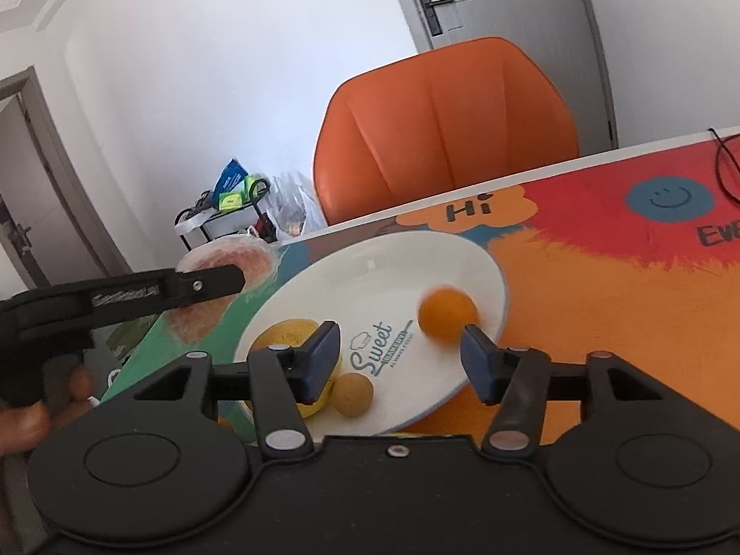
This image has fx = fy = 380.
Could you tell me the width of the small tan round fruit? Measure in cm.
Answer:
2.4
Could you work out the distance between the colourful mat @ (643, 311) and the small tan round fruit @ (353, 394)? Measure in cm.
Answer:
19.5
I'm trying to tell which is farther from the camera, the small tan round fruit or the plate.
Answer:
plate
